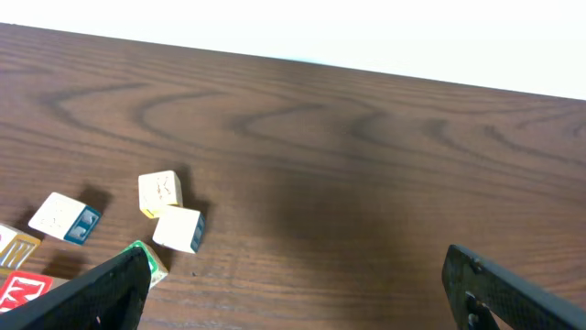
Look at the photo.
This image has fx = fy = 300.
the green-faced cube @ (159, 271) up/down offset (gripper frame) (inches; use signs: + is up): -4
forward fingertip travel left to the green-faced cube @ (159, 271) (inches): 4
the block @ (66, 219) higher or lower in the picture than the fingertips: higher
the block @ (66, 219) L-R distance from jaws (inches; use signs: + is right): -7
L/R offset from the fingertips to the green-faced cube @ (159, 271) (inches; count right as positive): -4
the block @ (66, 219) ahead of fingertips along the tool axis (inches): 5
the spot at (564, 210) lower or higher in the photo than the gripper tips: higher
